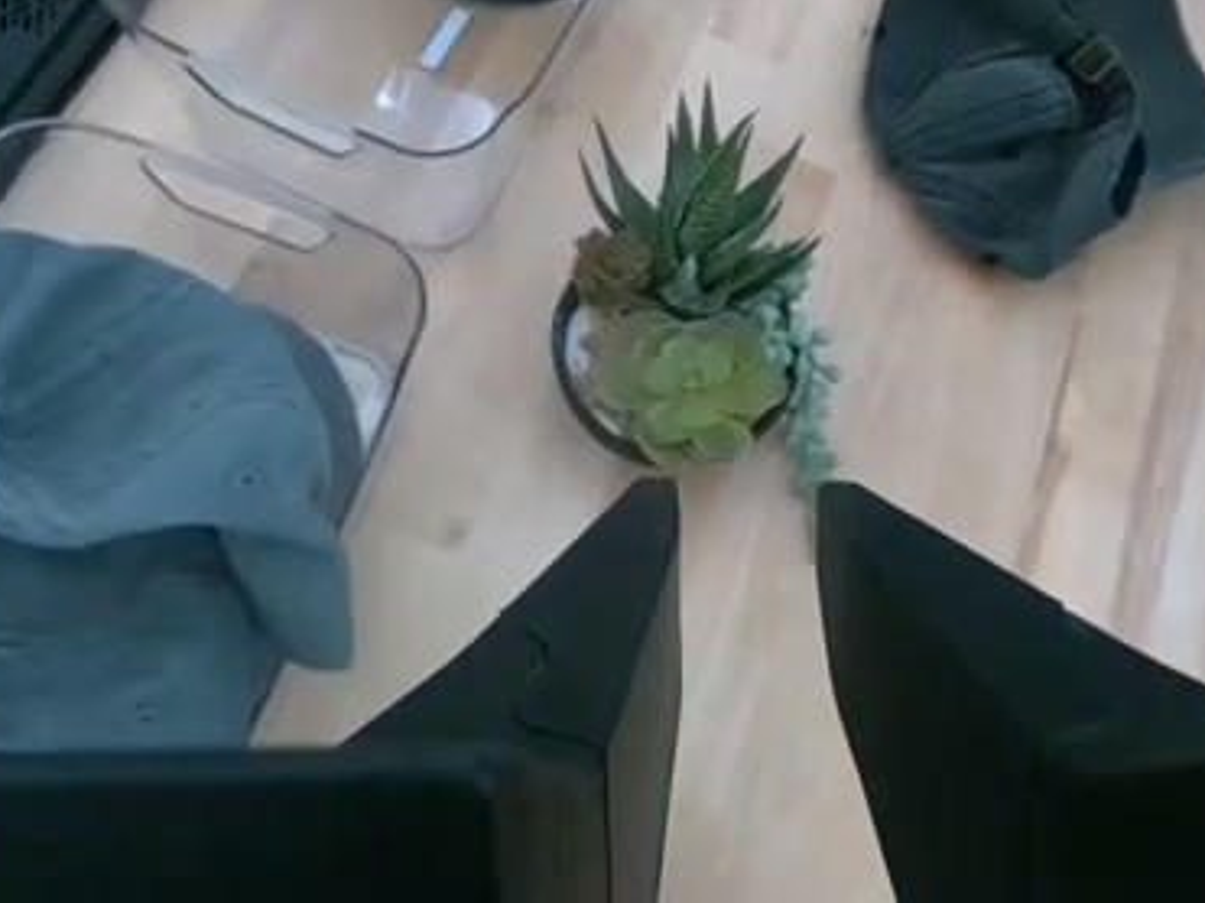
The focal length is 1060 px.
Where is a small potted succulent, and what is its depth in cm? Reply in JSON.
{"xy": [690, 365], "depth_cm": 40.6}
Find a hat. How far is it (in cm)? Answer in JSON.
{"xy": [1044, 108], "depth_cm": 53.8}
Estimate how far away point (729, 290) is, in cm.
40.6
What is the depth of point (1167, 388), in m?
0.53
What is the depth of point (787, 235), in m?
0.53
